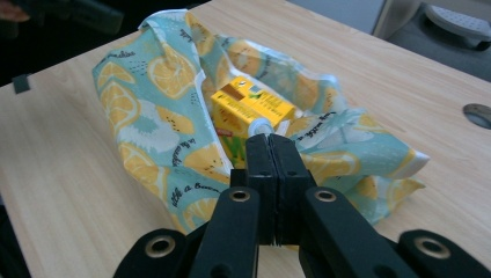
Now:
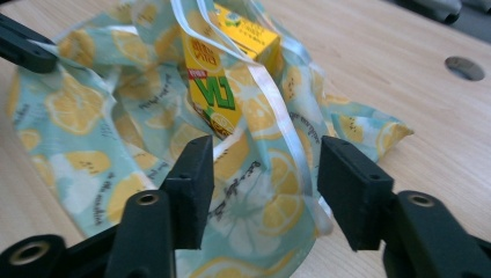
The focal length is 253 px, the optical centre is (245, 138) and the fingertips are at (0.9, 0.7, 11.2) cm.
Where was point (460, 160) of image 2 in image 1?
[476, 213]
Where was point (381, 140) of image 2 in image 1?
[392, 192]
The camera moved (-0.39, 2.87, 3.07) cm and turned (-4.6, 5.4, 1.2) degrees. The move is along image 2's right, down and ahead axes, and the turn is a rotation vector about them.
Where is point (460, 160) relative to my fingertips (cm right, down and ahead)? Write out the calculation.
Same point in image 1: (476, 213)
Lens distortion: small
Without the rotation = (476, 213) rotated by (4.6, -5.4, -1.2) degrees = (433, 183)
Shift in x = 433 − 460 = -27 px
Pixels from centre = 433 − 245 = 188 px
Depth = (focal length × move right − pixels from centre × move ahead) / shift = (253 × (-0.39) − 188 × 3.07) / (-27) = (-98.67 − 577.16) / (-27) = -675.83 / (-27) = 25.0 cm
Right of the camera ≈ 21.5 cm
Down from the camera ≈ 2.2 cm
From the fingertips = (right, down, depth) − fingertips = (21.5, 2.2, 25.0) − (0.9, 0.7, 11.2) = (20.6, 1.5, 13.8) cm
Between the fingers? no
